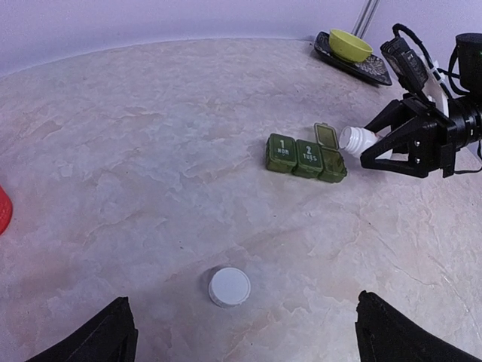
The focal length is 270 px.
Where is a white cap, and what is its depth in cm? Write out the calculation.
Location: (230, 286)
Edges: (208, 287), (250, 287)
Size in pixels = 250 - 208 = 42 px
True size ≈ 3.0 cm
Depth = focal length * true size / size in pixels = 270 * 3.0 / 42 = 19.3 cm
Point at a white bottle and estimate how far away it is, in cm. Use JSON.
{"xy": [355, 139], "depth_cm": 25.3}
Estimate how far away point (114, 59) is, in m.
0.365
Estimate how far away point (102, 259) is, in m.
0.182
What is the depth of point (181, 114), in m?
0.309
